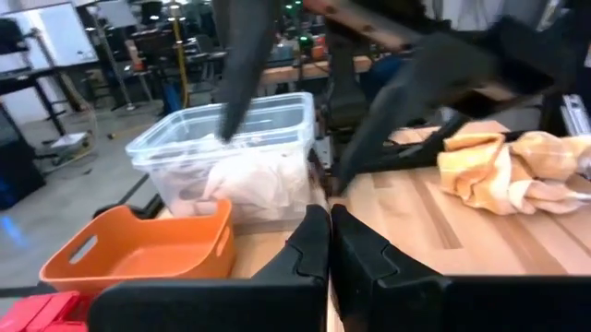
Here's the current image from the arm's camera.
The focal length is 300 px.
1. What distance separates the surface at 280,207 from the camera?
0.45 meters.
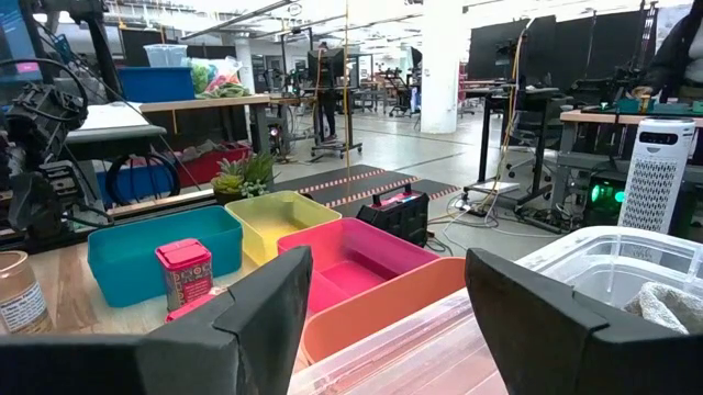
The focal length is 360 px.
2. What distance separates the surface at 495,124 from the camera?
3.84 meters.
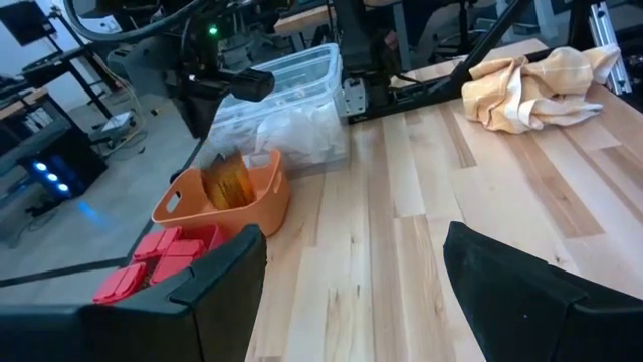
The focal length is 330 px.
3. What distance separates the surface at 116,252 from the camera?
2.12 meters.
